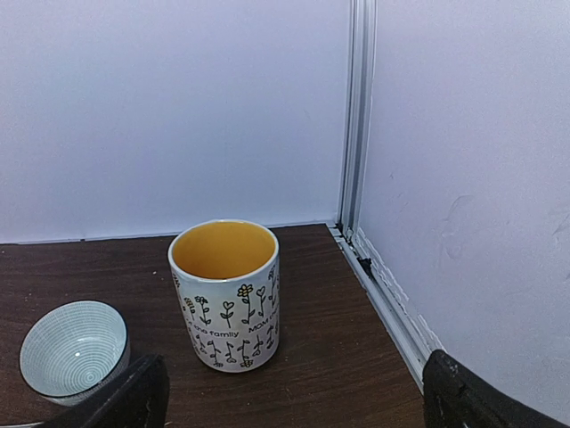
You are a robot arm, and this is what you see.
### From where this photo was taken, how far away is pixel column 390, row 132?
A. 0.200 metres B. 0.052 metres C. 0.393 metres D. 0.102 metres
C

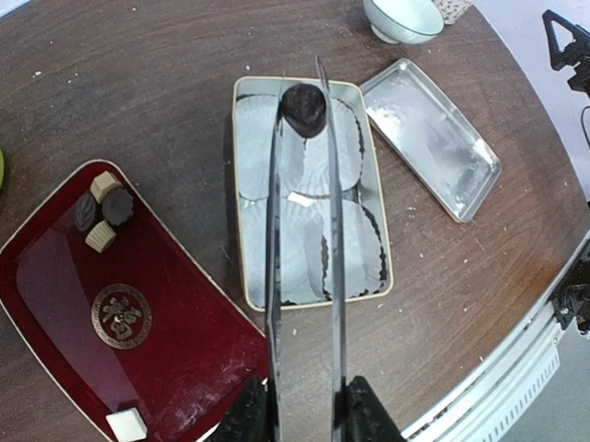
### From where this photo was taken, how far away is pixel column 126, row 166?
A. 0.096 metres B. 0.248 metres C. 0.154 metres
B

